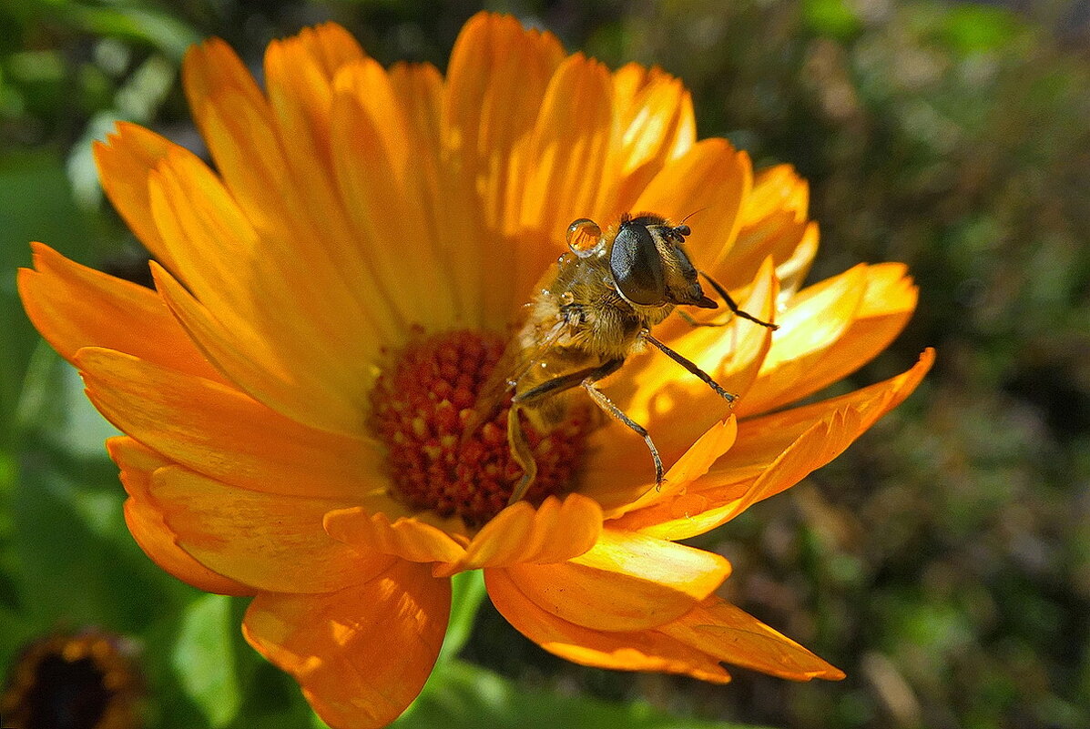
1. Taking depth into account, what's the distance between the orange petal located at [490, 153] and the hoverfly located at [597, 326]? Use cm. Answer in JSON.
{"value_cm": 1.5}
2. Measure the straight-line distance from point [567, 106] to point [326, 298]. Use cm. Answer in JSON.
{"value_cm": 1.7}
3. Can you tell if the orange petal located at [490, 153] is more than 6 cm away from the camera? Answer in JSON.
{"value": true}
4. In the actual world, point [409, 181] is how far from the red-brown disc floret located at [441, 440]? Use cm. Answer in JSON.
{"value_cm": 1.5}
5. I'd like the distance from the camera to the hoverfly. Use cm. Answer in JSON.
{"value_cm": 6.8}
6. depth from camera for point [326, 298]
Use cm. Answer in JSON.
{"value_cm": 7.8}
